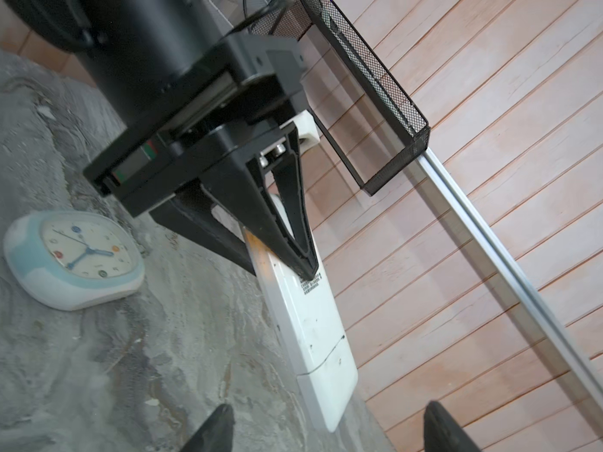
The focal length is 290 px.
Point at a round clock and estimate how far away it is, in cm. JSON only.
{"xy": [73, 257], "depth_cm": 26.6}
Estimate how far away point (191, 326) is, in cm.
37.0
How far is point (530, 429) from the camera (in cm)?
55.7
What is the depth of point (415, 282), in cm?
59.9
